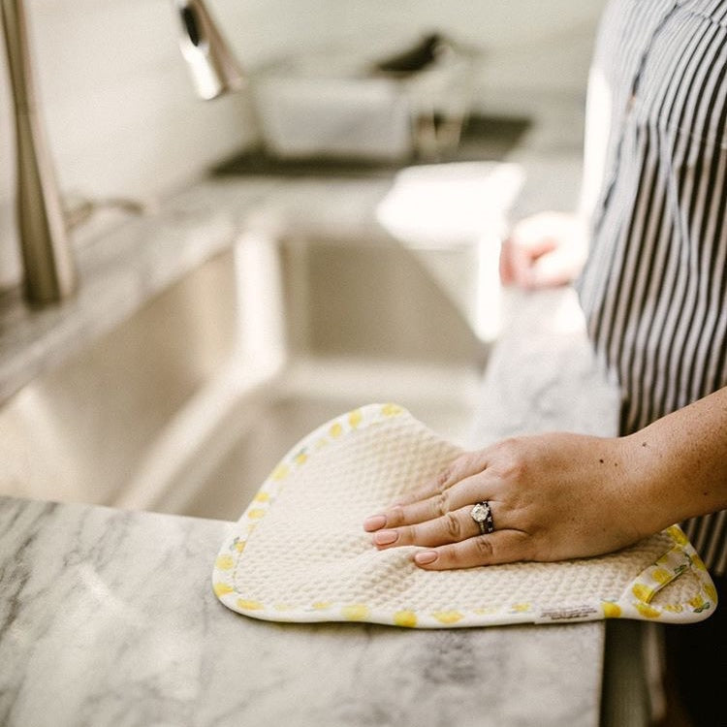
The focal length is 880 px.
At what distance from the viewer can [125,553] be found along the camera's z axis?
614mm

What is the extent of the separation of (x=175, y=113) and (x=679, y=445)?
1.12 meters

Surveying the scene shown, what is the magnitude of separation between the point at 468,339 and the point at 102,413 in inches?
21.3

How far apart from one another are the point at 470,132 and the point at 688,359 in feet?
3.58

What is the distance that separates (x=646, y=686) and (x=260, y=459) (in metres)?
0.74

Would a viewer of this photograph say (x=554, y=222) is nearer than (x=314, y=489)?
No

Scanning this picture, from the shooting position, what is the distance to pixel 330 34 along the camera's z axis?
207 cm

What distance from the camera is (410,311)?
1.33 metres

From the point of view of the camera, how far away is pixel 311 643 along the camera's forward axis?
1.74ft

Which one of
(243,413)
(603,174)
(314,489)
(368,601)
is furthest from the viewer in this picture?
(243,413)

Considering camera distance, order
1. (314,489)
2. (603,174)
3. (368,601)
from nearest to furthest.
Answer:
(368,601)
(314,489)
(603,174)

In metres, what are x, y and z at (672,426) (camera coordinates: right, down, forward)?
(0.22, 0.04, 0.62)

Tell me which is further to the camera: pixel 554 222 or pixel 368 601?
pixel 554 222

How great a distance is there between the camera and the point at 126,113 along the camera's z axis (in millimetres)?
1334

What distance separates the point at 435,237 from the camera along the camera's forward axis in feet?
4.18

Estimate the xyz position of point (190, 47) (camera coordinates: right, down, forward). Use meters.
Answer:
(-0.18, -0.32, 0.90)

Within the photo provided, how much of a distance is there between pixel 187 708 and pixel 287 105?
125 centimetres

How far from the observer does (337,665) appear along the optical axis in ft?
1.68

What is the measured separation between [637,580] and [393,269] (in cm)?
81

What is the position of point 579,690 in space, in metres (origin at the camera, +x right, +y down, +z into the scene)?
(0.12, 0.18, 0.49)

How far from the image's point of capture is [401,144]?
5.09 ft

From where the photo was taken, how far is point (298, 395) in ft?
4.41

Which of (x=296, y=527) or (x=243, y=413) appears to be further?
(x=243, y=413)
